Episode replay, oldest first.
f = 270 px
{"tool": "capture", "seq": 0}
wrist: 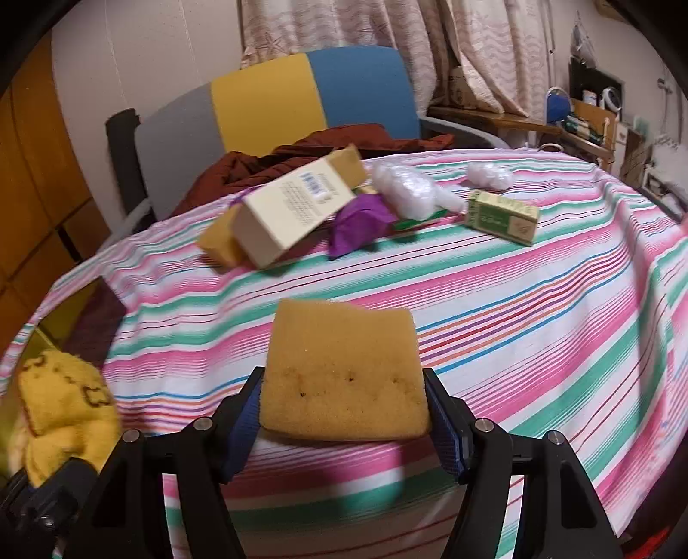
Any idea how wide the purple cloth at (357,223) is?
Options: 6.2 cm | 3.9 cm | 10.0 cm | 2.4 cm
3.9 cm
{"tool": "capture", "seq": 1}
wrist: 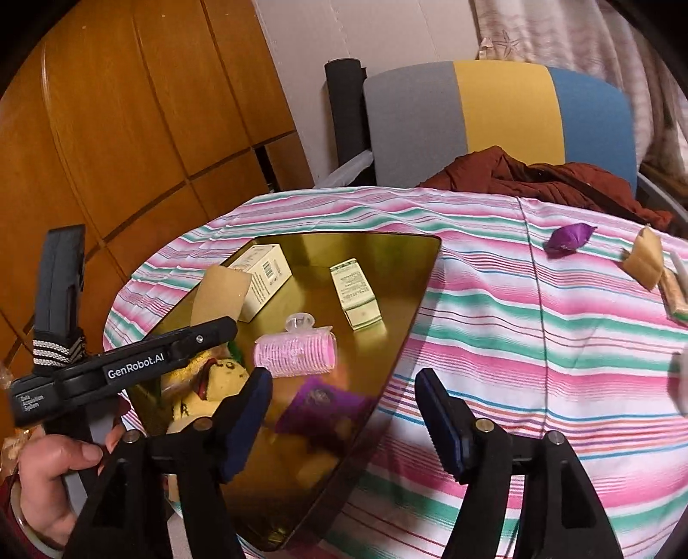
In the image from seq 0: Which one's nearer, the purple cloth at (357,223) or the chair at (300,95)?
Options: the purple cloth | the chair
the purple cloth
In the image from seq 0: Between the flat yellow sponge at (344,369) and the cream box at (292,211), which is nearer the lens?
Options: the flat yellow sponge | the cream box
the flat yellow sponge
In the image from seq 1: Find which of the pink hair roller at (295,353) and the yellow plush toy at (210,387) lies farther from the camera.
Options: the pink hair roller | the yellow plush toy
the pink hair roller
